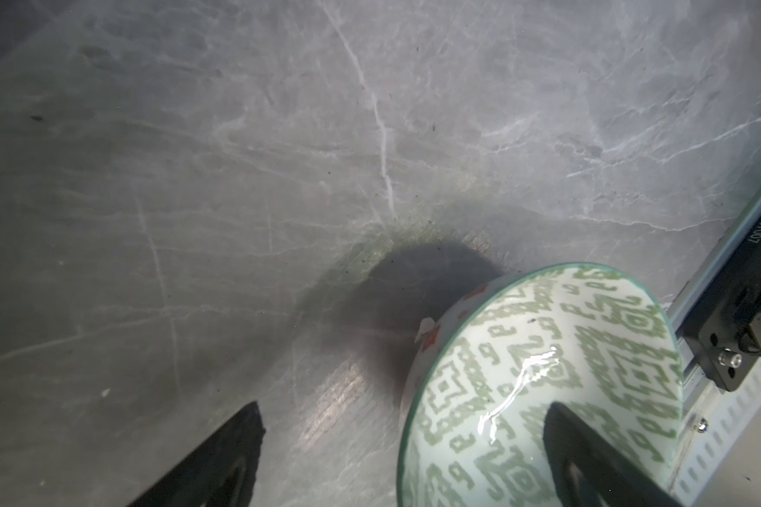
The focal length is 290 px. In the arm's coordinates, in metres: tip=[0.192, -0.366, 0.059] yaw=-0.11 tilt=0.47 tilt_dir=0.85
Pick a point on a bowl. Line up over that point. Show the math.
Bowl: pixel (539, 359)
Where the gripper would land: (402, 422)
Gap right in the picture ~ 0.083 m
Gap up in the picture ~ -0.004 m
Picture right, in the arm's axes = (cos(yaw), sin(yaw)) = (cos(-0.11), sin(-0.11)) = (0.994, -0.110)
Picture up, in the arm's axes = (-sin(yaw), cos(yaw)) = (0.110, 0.994)
Move = gap right * picture right + gap up * picture up = 0.083 * (0.994, -0.110) + (-0.004) * (0.110, 0.994) = (0.082, -0.013) m
New position = tip + move = (0.192, -0.366) + (0.082, -0.013) = (0.274, -0.379) m
Length of the move = sqrt(0.082**2 + (-0.013)**2) = 0.083 m
Lined up before the move (within 0.02 m)? 0.083 >= 0.02, so no
